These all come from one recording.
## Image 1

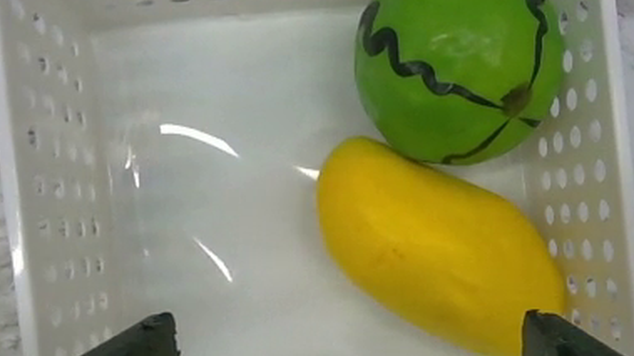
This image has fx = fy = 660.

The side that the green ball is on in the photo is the right.
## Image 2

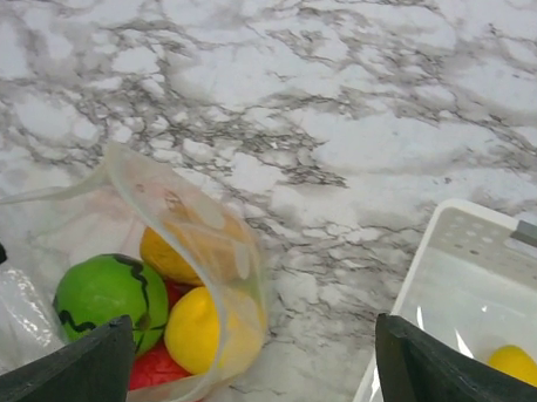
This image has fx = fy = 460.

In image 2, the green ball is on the left.
